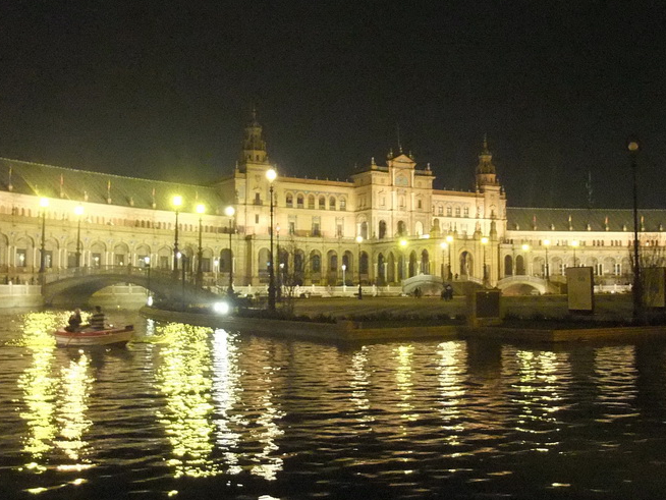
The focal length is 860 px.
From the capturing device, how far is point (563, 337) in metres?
30.0

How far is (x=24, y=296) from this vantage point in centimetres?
7118

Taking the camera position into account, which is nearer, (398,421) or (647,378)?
(398,421)

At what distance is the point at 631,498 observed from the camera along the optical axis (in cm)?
926

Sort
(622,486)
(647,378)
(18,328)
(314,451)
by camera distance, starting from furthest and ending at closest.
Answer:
1. (18,328)
2. (647,378)
3. (314,451)
4. (622,486)

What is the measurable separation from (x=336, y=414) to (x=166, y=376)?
7.40m

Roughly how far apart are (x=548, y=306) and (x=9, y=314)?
35.8 m

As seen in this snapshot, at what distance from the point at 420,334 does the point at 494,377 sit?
13.0 m

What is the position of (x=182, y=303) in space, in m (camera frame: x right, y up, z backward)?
(-11.31, -4.06, -65.28)

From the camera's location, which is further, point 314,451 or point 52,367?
point 52,367

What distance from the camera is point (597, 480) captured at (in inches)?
396

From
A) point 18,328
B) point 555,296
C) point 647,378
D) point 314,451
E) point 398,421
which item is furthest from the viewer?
point 555,296

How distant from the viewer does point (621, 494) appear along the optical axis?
30.9 feet

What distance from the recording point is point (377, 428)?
13.6 metres

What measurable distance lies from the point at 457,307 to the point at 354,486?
46612 mm

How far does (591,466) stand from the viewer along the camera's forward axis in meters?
10.8

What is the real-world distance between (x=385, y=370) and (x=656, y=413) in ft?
27.6

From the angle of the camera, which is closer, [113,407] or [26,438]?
[26,438]

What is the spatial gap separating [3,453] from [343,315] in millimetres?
36024

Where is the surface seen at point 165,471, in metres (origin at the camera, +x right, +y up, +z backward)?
(-2.05, -2.72, -10.71)

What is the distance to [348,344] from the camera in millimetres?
30438

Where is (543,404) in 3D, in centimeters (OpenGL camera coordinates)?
(387, -284, -1576)

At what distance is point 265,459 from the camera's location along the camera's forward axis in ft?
37.4
